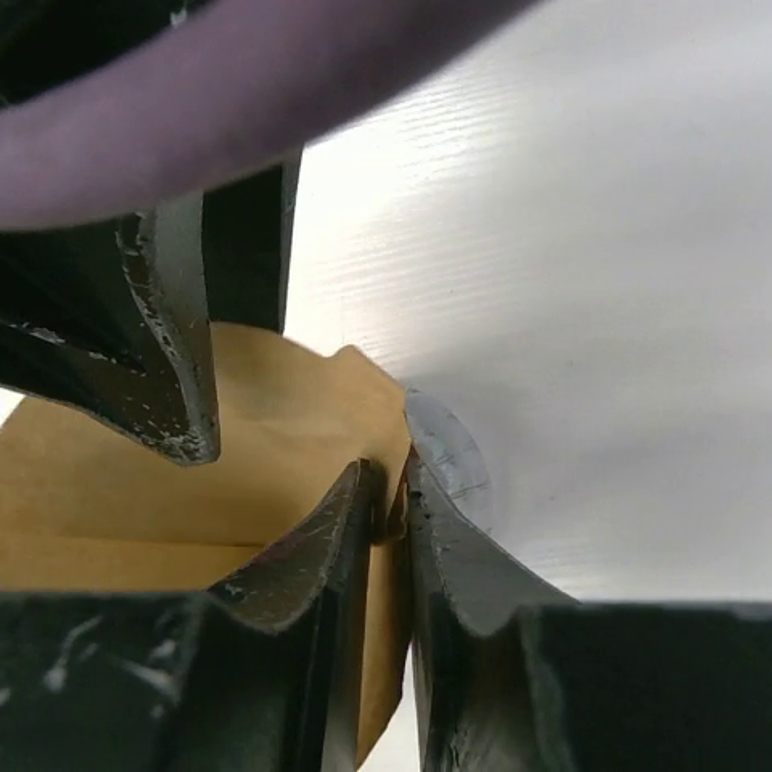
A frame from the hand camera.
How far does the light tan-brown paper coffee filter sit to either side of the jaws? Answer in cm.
7.9 cm to the left
